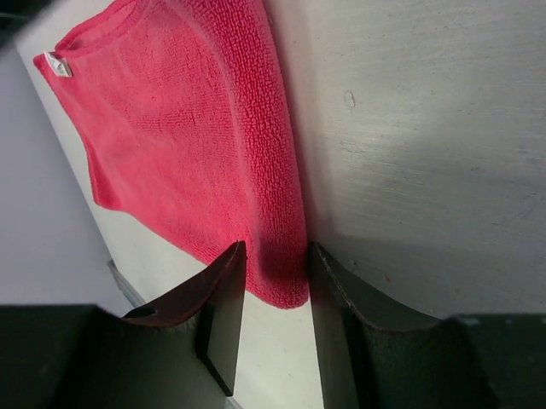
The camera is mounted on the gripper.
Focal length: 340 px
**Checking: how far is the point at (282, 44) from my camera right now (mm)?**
Roughly 120 millimeters

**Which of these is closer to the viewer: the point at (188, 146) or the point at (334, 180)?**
The point at (334, 180)

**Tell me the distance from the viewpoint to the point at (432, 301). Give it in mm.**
Roughly 116 millimeters

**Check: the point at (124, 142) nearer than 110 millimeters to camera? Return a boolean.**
False

